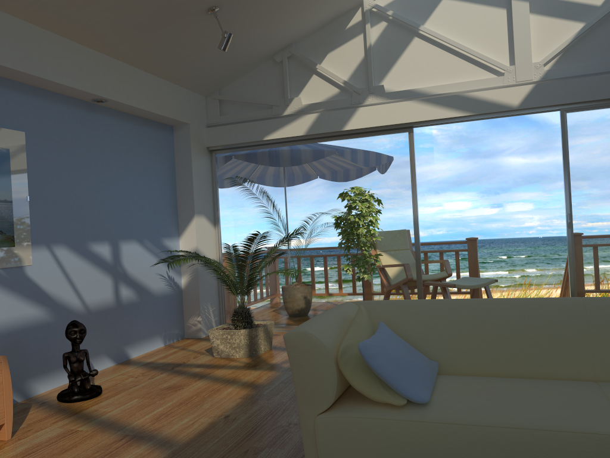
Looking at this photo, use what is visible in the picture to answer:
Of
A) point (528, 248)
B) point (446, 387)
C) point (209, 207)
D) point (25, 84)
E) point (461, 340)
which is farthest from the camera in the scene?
point (528, 248)

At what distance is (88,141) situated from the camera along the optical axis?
4316 millimetres

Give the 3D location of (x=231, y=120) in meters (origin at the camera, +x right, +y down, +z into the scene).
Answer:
(-0.79, -1.16, 5.64)

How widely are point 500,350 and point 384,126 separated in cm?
306

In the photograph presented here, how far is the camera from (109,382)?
12.9 ft

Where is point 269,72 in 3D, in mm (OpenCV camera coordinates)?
(-372, -1640, 5539)

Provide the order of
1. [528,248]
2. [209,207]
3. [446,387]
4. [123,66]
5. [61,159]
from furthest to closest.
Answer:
[528,248]
[209,207]
[123,66]
[61,159]
[446,387]

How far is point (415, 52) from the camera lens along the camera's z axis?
16.5 ft

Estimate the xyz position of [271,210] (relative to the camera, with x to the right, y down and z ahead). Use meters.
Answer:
(-0.36, -0.20, 5.59)

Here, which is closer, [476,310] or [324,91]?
[476,310]

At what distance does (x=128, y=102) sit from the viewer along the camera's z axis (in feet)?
14.8

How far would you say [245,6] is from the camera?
443cm

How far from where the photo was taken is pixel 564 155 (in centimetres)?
457

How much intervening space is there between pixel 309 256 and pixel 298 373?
10.9 ft

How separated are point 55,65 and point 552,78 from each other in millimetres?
3998

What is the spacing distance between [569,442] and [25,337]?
3382 mm

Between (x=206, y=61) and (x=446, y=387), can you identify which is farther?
(x=206, y=61)

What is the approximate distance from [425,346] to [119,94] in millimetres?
3287

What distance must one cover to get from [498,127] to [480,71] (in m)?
6.60

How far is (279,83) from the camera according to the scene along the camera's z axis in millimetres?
5509

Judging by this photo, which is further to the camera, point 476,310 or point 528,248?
point 528,248

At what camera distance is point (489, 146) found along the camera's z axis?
11.0 m

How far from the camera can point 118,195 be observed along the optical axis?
182 inches
